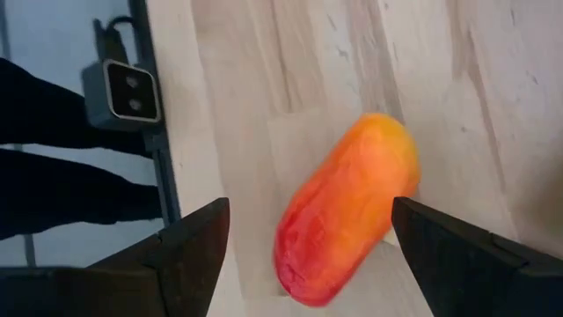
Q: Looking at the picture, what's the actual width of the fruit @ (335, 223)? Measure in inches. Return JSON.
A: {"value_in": 1.9}
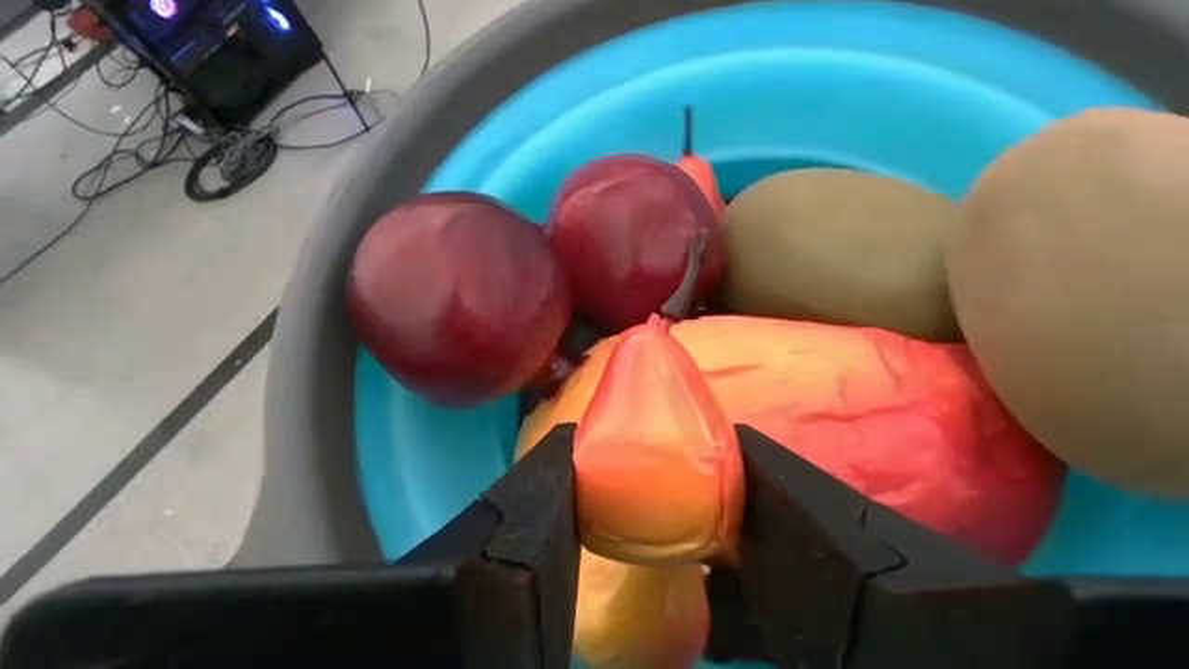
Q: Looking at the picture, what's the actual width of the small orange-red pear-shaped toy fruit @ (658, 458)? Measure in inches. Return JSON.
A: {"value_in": 1.0}
